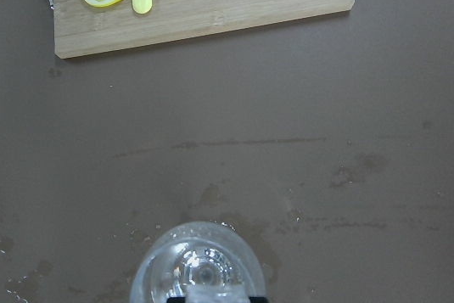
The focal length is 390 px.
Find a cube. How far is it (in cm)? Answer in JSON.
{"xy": [215, 298], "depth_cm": 14.8}
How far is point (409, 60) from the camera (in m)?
0.401
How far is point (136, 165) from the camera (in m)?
0.409
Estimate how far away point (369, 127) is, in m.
0.388
